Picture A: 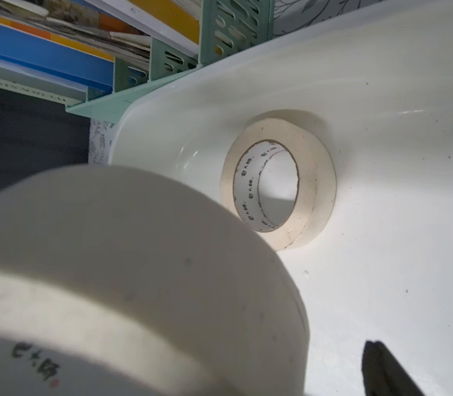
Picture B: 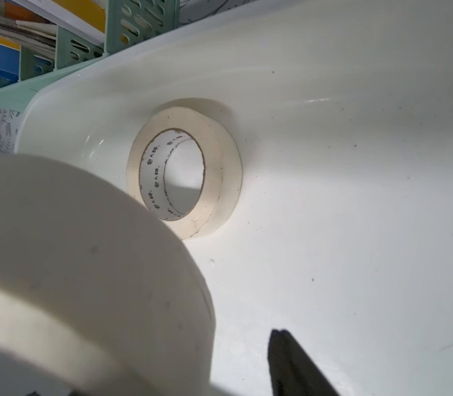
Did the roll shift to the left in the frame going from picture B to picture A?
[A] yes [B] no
[B] no

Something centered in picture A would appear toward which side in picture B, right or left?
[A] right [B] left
[B] left

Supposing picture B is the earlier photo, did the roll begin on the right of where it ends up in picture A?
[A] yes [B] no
[B] no

